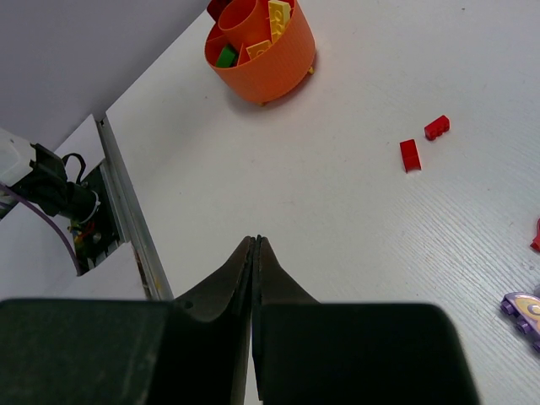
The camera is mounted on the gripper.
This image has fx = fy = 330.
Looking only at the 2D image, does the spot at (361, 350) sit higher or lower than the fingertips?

Lower.

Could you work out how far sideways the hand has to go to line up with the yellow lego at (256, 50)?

Left: 15 mm.

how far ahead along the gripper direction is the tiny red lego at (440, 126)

210 mm.

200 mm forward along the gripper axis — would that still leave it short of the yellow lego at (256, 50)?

Yes.

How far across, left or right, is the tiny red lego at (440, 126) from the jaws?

Right: 187 mm.

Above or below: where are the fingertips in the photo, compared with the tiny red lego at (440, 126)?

Below.

